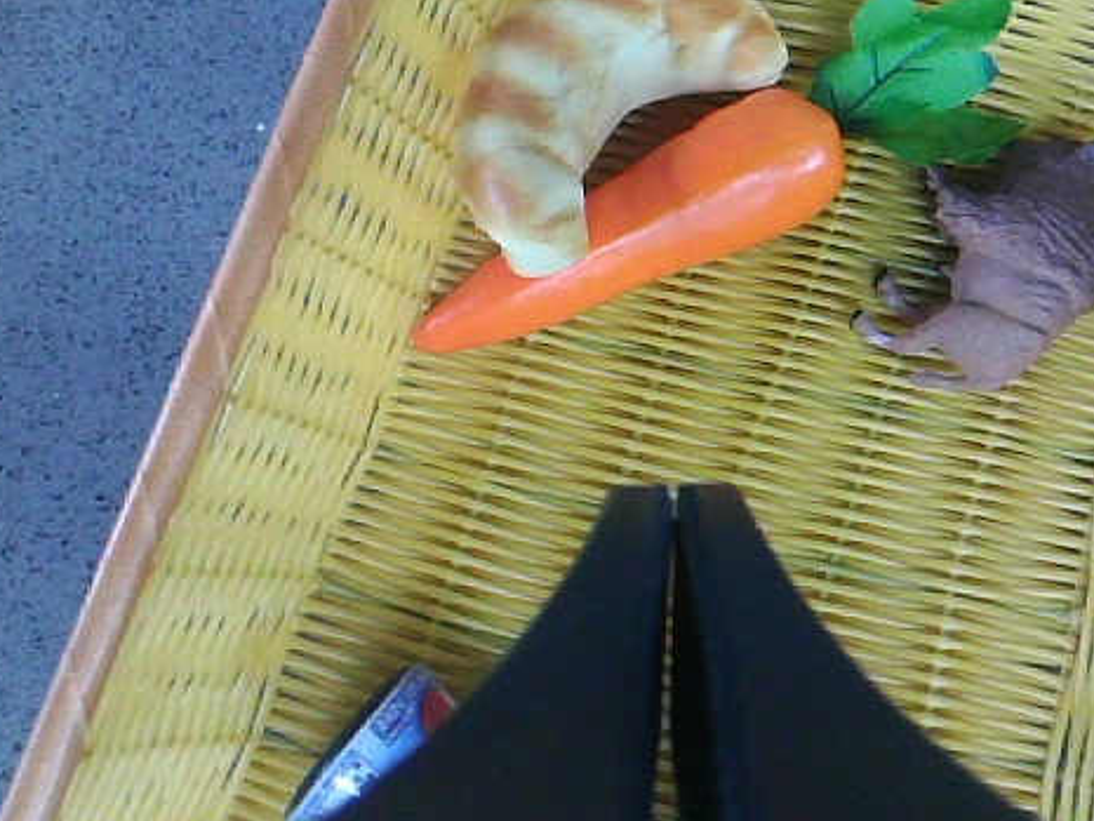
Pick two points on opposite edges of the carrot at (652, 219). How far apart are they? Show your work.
True span ~ 14.3 cm
Edge pixels: (411, 340), (837, 127)
Span in the image = sqrt((837 - 411)**2 + (340 - 127)**2) = 476 px
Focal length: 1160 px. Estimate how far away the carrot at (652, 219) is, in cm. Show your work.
Depth = focal length * true span / span in the image = 1160 * 14.3 / 476 = 34.8 cm
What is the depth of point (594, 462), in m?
0.353
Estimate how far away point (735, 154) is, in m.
0.337
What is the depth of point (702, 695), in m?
0.079
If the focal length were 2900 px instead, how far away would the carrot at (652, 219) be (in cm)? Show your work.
Depth = focal length * true span / span in the image = 2900 * 14.3 / 476 = 87.1 cm
